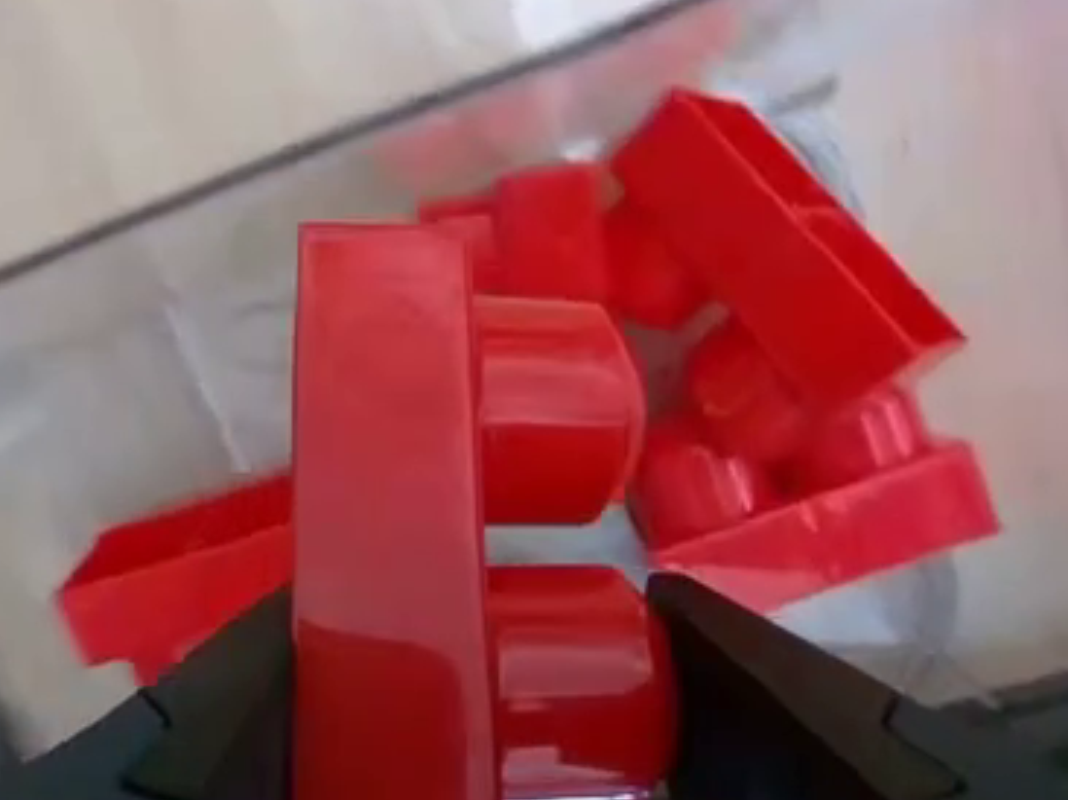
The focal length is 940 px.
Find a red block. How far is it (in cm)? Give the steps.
Location: (815, 290)
Endpoints: (649, 117), (892, 378)
Span in the image = √((892 − 649)² + (378 − 117)²) = 357 px
Physical span ≈ 6.6 cm
Distance from the camera = focal length × physical span ÷ span in the image = 940 × 6.6 ÷ 357 = 17.4 cm
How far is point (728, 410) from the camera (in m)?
0.177
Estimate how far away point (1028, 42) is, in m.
0.189
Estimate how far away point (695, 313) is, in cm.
18.3
